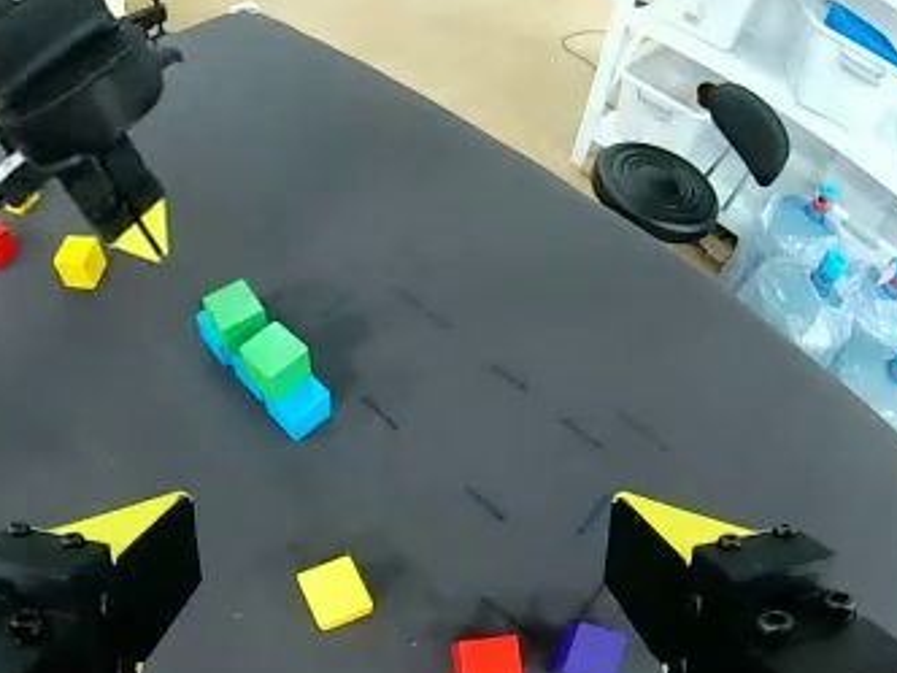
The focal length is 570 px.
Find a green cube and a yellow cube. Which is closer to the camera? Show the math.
Green cube: pixel (276, 360), depth ~ 31.6 cm
Yellow cube: pixel (336, 593), depth ~ 26.4 cm
Depths: 26.4 < 31.6
Answer: yellow cube
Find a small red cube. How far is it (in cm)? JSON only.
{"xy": [487, 660], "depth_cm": 24.6}
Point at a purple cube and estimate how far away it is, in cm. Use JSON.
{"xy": [587, 658], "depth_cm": 24.7}
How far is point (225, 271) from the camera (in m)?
0.43
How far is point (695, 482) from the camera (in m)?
0.35
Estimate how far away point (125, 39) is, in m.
0.19
